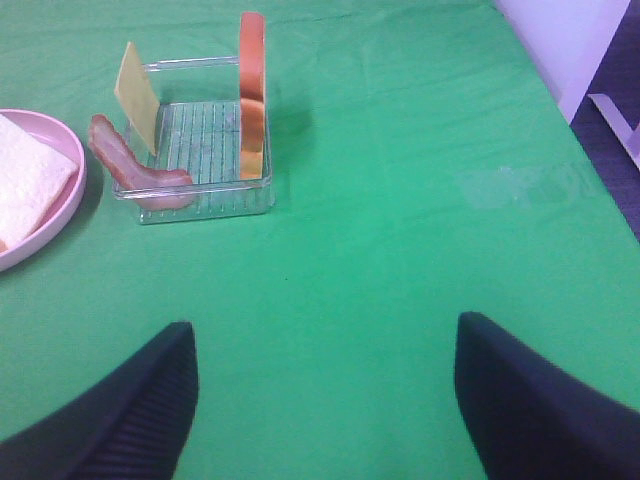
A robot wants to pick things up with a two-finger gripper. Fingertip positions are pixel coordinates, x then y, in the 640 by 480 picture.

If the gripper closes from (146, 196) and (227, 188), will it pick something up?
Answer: No

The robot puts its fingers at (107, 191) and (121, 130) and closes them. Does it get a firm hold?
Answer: No

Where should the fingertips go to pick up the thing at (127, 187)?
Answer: [[194, 222], [198, 164]]

